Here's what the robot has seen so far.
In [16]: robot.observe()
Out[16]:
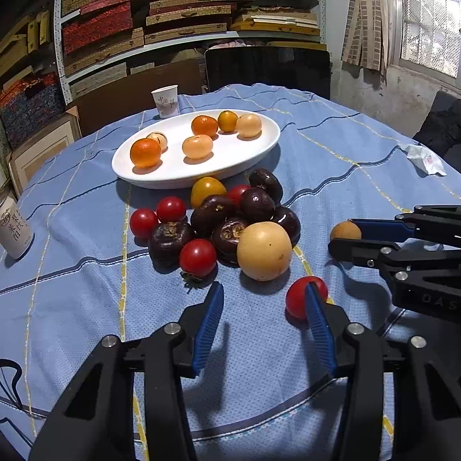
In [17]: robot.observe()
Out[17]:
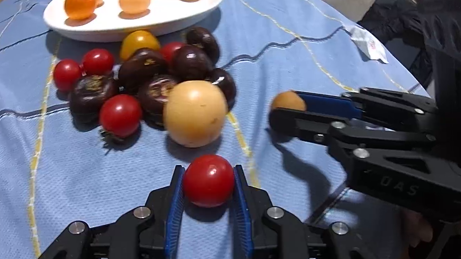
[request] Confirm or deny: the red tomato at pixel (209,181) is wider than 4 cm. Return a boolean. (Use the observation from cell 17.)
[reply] false
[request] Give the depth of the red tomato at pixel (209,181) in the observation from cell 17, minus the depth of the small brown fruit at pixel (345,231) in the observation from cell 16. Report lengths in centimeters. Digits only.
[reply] -5.8
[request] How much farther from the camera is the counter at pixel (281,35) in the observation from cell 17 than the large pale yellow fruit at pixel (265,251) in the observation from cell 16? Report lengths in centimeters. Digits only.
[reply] 12.0
